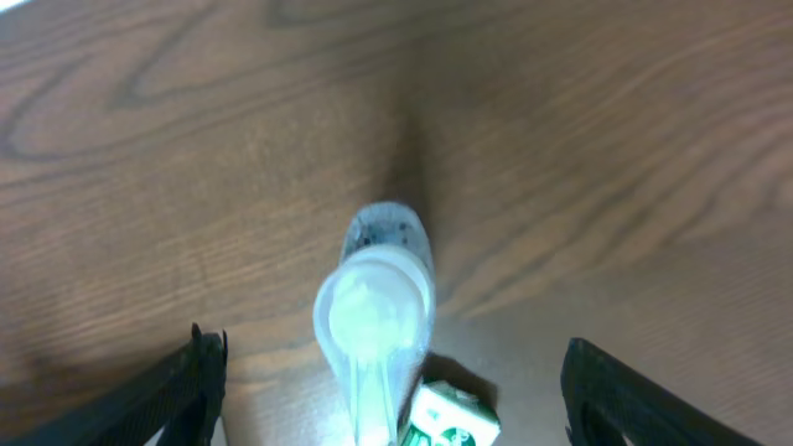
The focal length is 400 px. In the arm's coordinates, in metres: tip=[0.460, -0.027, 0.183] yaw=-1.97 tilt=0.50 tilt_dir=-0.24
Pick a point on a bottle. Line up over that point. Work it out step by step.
Bottle: pixel (376, 296)
Where the gripper would land: (400, 342)
Offset right in the picture ≈ -0.007 m
Offset up in the picture ≈ 0.014 m
Picture right, in the arm's axes = (cos(yaw), sin(yaw)) = (cos(-1.97), sin(-1.97)) = (-0.389, -0.921)
Picture up, in the arm's axes = (-sin(yaw), cos(yaw)) = (0.921, -0.389)
Move = offset right × picture right + offset up × picture up = -0.007 × (-0.389, -0.921) + 0.014 × (0.921, -0.389) = (0.016, 0.001) m
New position = tip + move = (0.460, -0.027) + (0.016, 0.001) = (0.476, -0.026) m
Length of the move = √(0.016² + 0.001²) = 0.016 m
Lined up before moving (within 0.02 m)? 0.016 < 0.02, so yes
